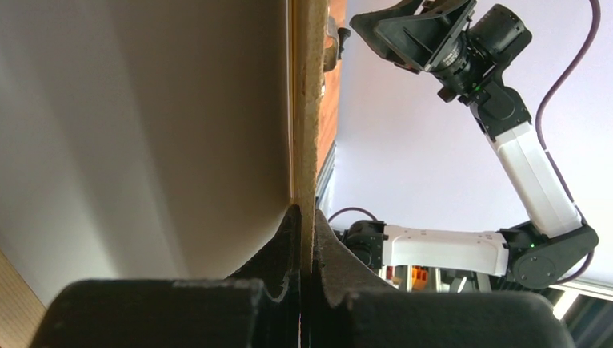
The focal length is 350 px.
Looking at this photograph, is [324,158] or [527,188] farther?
[324,158]

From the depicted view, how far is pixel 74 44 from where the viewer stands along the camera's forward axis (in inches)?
5.24

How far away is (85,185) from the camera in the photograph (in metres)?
0.152

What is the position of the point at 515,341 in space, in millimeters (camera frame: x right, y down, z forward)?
(19, 15, 31)

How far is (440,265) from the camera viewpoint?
1.866 ft

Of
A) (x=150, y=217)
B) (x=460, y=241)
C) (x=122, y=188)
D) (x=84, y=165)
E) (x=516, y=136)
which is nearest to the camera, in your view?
(x=84, y=165)

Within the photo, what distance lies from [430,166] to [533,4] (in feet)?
1.261

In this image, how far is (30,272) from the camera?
133 millimetres

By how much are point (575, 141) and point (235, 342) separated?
906mm

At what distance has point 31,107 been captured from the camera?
0.124 metres

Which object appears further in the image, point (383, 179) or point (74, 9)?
point (383, 179)

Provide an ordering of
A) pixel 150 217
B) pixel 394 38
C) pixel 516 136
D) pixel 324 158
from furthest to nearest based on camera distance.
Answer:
pixel 324 158 → pixel 516 136 → pixel 394 38 → pixel 150 217

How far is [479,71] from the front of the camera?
0.469 m

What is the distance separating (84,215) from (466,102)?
488mm

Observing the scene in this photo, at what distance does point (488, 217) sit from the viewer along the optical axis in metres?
0.885

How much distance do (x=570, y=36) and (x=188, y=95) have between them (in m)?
0.729

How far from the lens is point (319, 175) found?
2.421 feet

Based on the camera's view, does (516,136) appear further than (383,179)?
No

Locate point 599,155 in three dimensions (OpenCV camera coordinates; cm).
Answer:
(62.6, -3.9, 72.3)

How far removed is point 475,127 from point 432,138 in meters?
0.095

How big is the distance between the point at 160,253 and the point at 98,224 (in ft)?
0.167

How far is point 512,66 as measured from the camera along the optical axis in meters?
0.677

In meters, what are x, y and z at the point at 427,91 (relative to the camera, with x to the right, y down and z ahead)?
(0.264, -0.181, 0.749)
